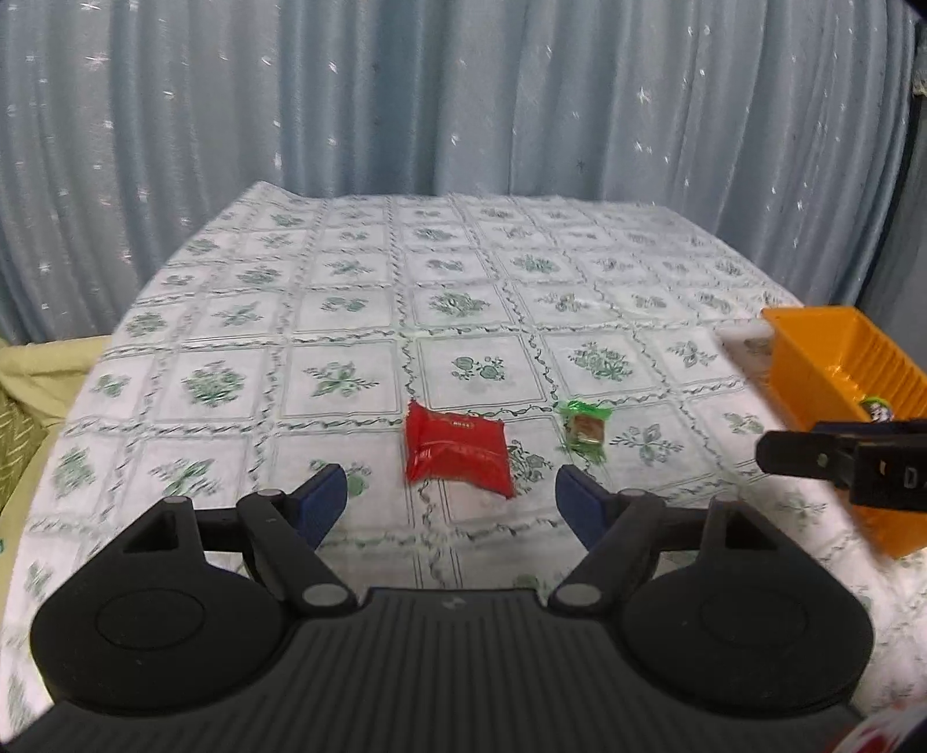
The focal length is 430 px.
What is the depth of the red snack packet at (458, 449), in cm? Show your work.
Actual span ≈ 5.8 cm
Edges: (404, 441), (508, 457)
Apparent span = √((508 - 404)² + (457 - 441)²) = 105 px
Distance = focal length × actual span / apparent span = 430 × 5.8 / 105 = 23.8 cm
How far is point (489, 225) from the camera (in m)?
0.55
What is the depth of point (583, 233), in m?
0.56
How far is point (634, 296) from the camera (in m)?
0.42
